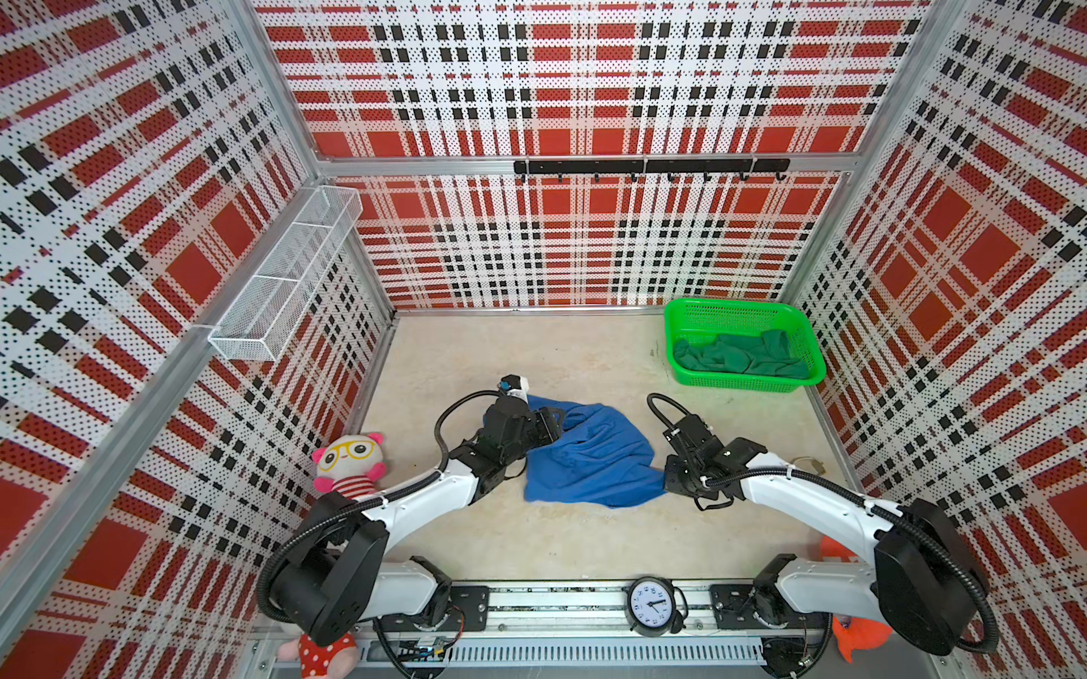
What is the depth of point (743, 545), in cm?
82.5
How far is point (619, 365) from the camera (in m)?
1.123
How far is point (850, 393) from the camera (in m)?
0.988
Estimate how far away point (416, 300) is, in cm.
125.6
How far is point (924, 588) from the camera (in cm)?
40.7
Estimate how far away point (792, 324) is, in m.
1.101
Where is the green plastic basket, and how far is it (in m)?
(686, 319), 1.145 m
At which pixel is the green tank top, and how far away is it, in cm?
(767, 354), 110.9 cm
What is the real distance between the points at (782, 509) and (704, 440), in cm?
15.4
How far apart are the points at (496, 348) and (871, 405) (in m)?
0.913
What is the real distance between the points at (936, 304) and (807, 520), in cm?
51.6
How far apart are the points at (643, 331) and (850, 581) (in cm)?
76.8
